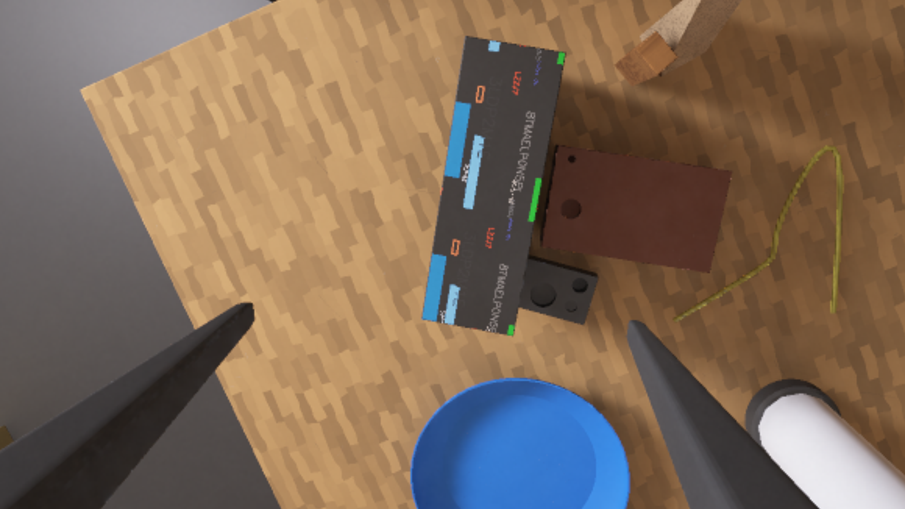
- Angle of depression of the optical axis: 75°
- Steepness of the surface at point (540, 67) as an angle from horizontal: 0°
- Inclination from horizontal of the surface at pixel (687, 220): 0°
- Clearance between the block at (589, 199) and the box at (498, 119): 13 millimetres
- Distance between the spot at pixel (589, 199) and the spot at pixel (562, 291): 102 millimetres
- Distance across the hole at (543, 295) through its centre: 26 millimetres
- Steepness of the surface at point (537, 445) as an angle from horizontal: 0°
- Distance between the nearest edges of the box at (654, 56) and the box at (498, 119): 57 millimetres
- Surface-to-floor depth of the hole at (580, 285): 13 millimetres
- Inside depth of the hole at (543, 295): 9 millimetres
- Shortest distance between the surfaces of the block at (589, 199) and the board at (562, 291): 20 millimetres
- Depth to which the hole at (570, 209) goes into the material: 11 millimetres
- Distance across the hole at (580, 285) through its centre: 16 millimetres
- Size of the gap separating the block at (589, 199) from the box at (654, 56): 66 millimetres
